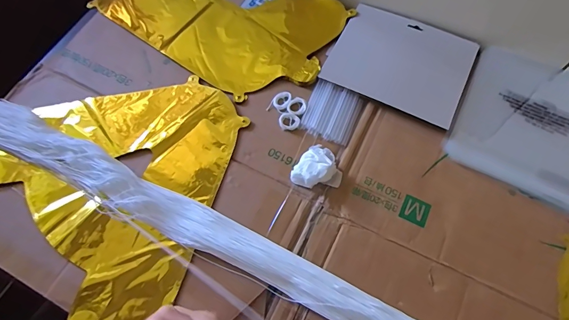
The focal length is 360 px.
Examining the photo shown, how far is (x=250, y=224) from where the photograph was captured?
452mm

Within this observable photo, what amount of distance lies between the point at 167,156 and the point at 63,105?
18.3 centimetres

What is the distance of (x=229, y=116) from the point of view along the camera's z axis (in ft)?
1.659

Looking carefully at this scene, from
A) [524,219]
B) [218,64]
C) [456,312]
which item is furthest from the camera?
[218,64]

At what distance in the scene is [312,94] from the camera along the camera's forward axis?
522 millimetres

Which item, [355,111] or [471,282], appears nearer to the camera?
[471,282]

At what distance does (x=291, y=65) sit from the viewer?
1.775 ft

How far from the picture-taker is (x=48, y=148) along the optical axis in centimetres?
47.4

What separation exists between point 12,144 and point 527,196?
0.686 metres

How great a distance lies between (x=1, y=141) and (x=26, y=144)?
4.8 centimetres

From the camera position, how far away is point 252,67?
543 millimetres

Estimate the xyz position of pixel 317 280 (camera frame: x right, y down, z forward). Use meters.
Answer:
(0.037, 0.136, 0.405)

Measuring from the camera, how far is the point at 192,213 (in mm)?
438

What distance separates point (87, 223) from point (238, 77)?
28.3 cm

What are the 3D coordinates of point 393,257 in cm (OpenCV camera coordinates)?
(13.2, 11.7, 43.3)

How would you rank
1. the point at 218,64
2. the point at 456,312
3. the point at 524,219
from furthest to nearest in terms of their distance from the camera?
the point at 218,64 → the point at 524,219 → the point at 456,312

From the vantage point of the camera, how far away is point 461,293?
0.416 m

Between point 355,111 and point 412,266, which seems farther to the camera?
point 355,111

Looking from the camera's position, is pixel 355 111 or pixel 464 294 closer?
pixel 464 294

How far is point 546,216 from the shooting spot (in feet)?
1.486

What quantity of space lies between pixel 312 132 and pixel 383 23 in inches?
8.81

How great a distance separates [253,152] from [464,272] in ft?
0.985

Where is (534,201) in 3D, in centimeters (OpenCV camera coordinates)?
(32.2, 5.4, 46.3)
